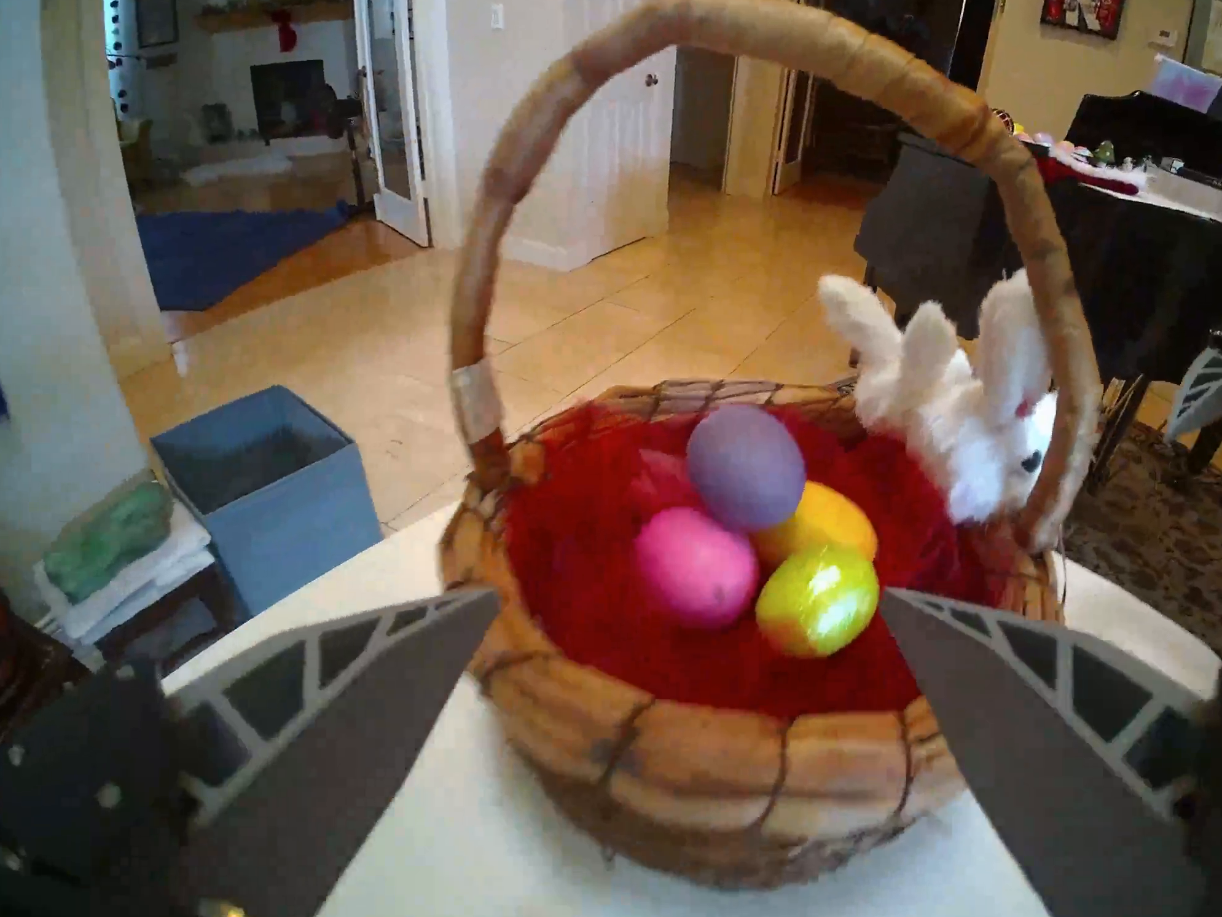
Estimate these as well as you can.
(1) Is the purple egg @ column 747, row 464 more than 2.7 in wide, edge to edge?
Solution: nope
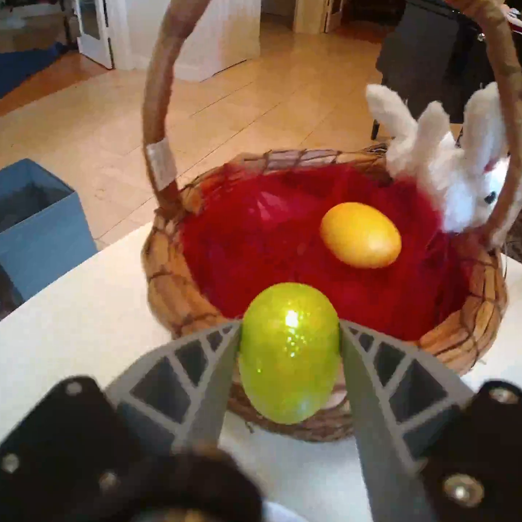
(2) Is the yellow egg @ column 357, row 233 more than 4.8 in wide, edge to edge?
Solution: nope
